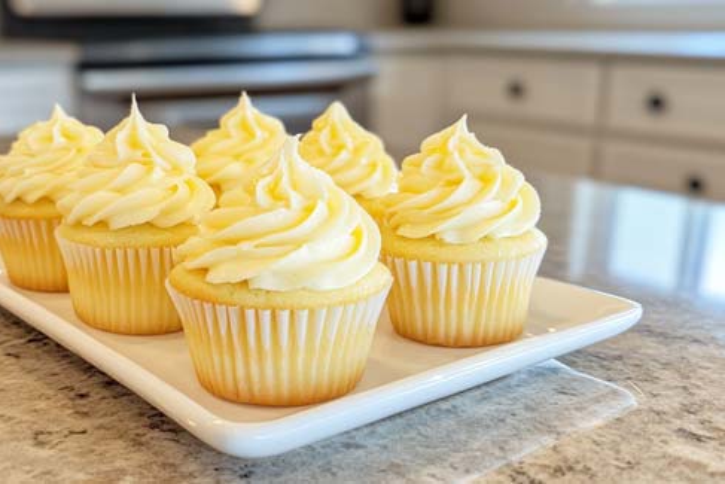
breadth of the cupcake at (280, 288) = 7.0 cm
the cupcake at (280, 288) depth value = 45.3 cm
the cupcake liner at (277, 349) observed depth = 45.8 cm
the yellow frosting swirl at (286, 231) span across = 6.6 cm
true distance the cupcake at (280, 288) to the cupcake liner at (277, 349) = 2.1 cm
